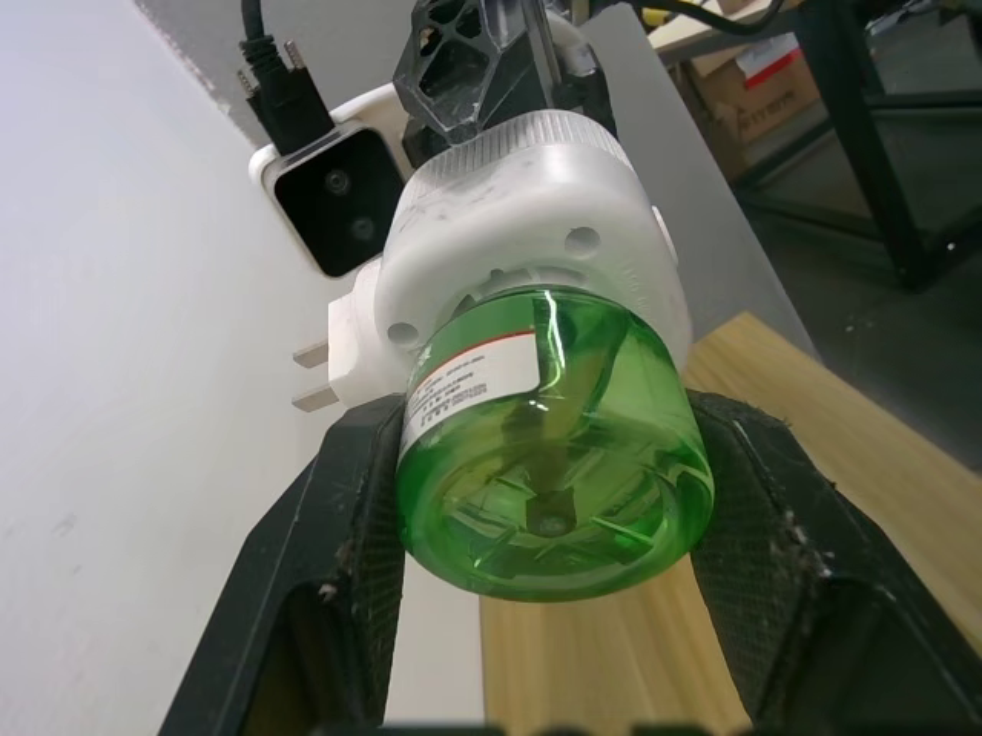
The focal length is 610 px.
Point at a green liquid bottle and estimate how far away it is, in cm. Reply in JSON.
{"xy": [554, 482], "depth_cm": 7.4}
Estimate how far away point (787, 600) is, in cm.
6.3
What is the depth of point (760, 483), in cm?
6.9
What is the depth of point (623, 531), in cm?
7.9
